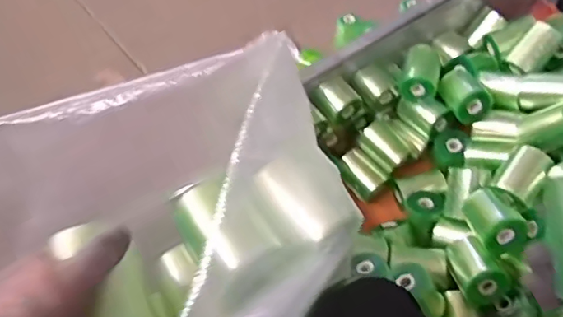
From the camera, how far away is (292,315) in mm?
348

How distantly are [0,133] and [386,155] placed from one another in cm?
72.2

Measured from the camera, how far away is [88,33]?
50.35 inches

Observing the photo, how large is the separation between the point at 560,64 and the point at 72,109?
38.64 inches

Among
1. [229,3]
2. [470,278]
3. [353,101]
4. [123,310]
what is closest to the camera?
[123,310]

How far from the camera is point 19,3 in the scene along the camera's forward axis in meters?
1.389

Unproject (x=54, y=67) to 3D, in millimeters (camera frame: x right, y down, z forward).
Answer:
(-541, -213, 1253)

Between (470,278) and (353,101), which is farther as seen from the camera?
(353,101)

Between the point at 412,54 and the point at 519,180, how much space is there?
30.2 cm

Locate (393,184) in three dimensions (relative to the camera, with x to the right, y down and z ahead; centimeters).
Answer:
(20.0, 4.9, 94.8)

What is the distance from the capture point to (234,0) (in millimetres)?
1530

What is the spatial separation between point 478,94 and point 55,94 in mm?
918

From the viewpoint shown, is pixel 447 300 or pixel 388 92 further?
pixel 388 92

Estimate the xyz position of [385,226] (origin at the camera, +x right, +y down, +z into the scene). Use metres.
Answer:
(0.176, 0.117, 0.892)

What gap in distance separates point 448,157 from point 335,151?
0.203m

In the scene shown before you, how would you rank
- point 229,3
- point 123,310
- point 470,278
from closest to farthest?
point 123,310, point 470,278, point 229,3

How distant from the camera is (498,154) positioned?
2.983 feet

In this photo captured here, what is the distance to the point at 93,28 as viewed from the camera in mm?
1281

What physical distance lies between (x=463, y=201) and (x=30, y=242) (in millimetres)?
675

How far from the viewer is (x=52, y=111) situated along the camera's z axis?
1.170ft

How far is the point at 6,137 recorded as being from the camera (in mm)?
349

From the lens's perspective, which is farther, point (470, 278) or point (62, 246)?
point (470, 278)

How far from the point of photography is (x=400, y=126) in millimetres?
1009
